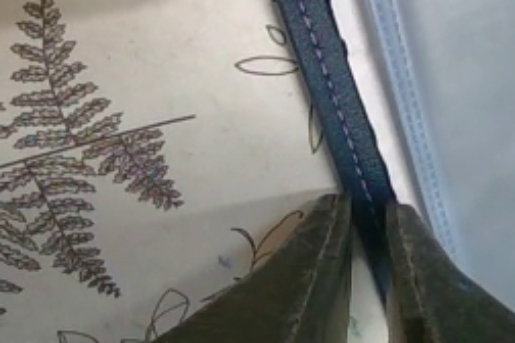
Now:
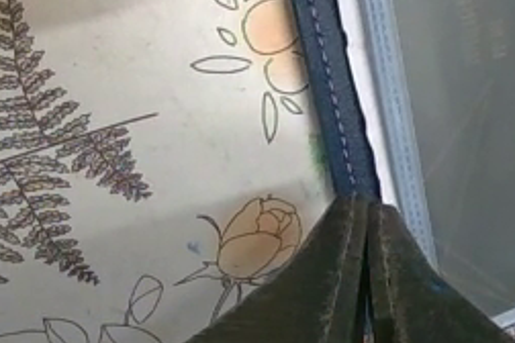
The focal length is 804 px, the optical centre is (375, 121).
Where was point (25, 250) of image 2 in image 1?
[43, 257]
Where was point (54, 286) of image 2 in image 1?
[72, 298]
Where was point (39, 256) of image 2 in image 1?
[58, 264]
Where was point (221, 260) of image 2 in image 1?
hidden
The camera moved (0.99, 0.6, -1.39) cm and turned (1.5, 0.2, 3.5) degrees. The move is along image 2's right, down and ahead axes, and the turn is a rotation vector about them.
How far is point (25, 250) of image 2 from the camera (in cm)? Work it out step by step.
In image 1: (43, 257)
Lens distortion: small
Without the rotation = (43, 257) rotated by (-1.5, -0.2, -3.5) degrees = (48, 299)
Shift in y = 299 − 250 = 49 px
Pixels from centre = 299 − 121 = 178 px
Depth = (focal length × move down − pixels from centre × move ahead) ÷ shift = (804 × 0.6 − 178 × (-1.39)) ÷ 49 = (482.4 − (-247.42)) ÷ 49 = 729.82 ÷ 49 = 14.9 cm
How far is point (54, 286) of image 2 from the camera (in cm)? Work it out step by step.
In image 1: (72, 298)
Lens distortion: small
Without the rotation = (72, 298) rotated by (-1.5, -0.2, -3.5) degrees = (79, 339)
Shift in y = 339 − 286 = 53 px
Pixels from centre = 339 − 121 = 218 px
Depth = (focal length × move down − pixels from centre × move ahead) ÷ shift = (804 × 0.6 − 218 × (-1.39)) ÷ 53 = (482.4 − (-303.02)) ÷ 53 = 785.42 ÷ 53 = 14.8 cm
